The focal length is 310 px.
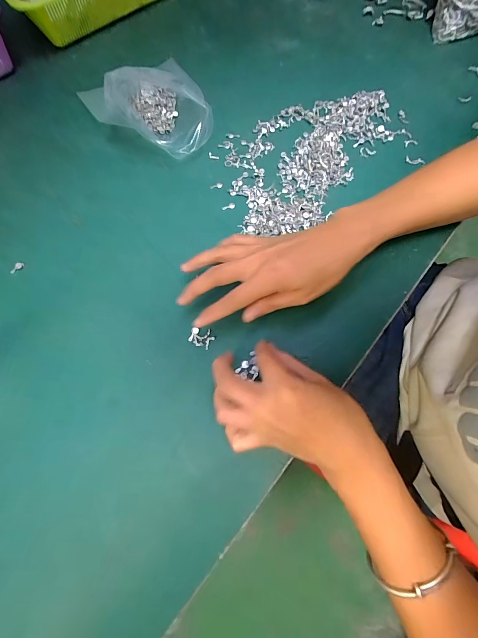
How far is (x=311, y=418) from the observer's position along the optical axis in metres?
0.237

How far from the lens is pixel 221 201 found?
0.351 m

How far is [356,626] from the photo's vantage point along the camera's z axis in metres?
0.874

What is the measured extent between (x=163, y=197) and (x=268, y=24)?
35.3cm

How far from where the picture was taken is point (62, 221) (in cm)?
35.4

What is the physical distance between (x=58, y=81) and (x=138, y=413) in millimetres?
475

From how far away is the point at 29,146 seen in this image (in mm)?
383

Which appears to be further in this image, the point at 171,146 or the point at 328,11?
the point at 328,11

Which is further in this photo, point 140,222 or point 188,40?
point 188,40

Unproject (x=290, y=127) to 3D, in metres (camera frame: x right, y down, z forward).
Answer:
(0.066, -0.254, 0.379)

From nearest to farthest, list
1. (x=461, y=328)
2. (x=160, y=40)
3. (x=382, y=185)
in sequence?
(x=461, y=328) < (x=382, y=185) < (x=160, y=40)

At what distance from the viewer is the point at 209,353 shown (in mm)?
307

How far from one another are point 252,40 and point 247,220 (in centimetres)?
32.0

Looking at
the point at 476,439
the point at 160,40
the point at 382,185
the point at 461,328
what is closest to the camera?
the point at 476,439

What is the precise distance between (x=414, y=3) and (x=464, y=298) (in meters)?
0.477

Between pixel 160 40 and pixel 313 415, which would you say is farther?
pixel 160 40

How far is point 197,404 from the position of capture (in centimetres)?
29.9

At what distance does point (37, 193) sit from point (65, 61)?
244 millimetres

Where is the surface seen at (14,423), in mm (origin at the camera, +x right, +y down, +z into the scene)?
(-212, 96, 299)

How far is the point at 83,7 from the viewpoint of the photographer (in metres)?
0.395

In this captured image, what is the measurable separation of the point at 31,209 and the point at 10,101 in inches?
7.87

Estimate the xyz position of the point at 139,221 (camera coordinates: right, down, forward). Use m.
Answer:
(-0.119, -0.117, 0.351)

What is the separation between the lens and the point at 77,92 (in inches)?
15.38
